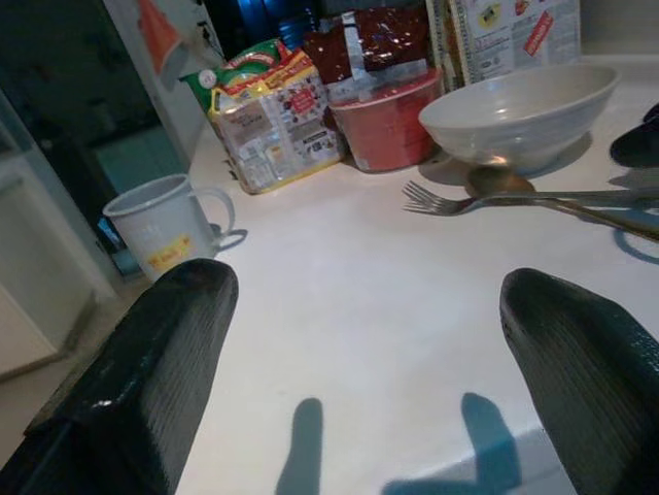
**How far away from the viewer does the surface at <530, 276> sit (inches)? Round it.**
~4 in

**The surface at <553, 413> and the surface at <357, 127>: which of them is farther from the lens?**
the surface at <357, 127>

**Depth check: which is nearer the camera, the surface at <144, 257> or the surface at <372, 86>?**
the surface at <144, 257>

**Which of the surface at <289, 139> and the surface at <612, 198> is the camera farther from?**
the surface at <289, 139>

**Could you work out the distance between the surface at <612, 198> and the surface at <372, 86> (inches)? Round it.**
~12 in

